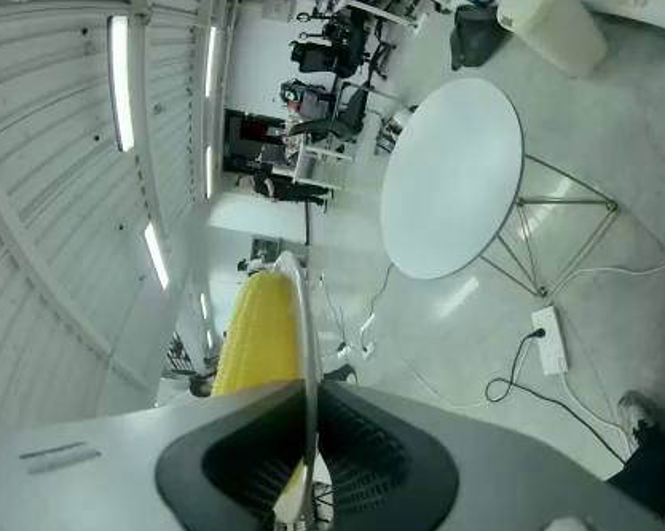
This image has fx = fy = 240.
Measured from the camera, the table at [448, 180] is 47.2 centimeters away.
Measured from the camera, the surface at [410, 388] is 137.1 centimeters away.
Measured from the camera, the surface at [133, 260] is 264.7 centimeters away.
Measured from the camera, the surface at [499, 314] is 90.9 centimeters away.
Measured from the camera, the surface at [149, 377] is 322.7 centimeters away.
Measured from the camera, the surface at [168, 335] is 381.6 centimeters away.
